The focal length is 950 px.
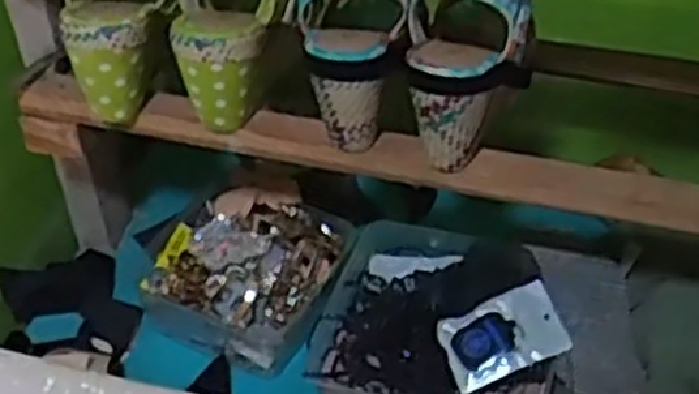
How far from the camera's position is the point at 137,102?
720 millimetres

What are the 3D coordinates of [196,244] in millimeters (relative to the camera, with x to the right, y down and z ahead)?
(-139, 43, 873)

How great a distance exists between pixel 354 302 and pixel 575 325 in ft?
0.642

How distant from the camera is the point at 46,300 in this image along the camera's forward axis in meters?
0.894

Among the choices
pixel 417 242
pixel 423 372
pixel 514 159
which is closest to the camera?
pixel 514 159

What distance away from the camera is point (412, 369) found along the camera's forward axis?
76.6cm

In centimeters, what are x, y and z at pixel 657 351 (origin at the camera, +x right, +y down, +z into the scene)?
(26.4, 13.2, 80.4)

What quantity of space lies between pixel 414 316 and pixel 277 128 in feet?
0.693

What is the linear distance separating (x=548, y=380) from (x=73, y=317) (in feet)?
1.400

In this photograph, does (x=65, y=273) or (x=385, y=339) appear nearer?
(x=385, y=339)

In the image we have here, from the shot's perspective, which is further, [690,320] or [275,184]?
[275,184]

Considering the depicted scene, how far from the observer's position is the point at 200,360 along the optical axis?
2.801ft

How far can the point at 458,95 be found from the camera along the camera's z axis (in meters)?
0.615

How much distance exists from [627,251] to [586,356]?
0.114 meters

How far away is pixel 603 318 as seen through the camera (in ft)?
2.641

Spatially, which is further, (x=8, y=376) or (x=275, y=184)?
(x=275, y=184)

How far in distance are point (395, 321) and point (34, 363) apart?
0.288 meters

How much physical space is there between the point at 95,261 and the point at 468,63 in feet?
1.579

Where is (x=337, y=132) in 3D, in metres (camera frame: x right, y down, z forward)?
(-0.009, -0.046, 0.673)

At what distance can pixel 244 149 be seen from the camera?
713mm

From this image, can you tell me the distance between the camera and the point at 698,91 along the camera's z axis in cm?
76.4

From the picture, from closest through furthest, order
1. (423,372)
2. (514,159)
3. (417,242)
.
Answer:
(514,159) < (423,372) < (417,242)

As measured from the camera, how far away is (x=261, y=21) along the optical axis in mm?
665
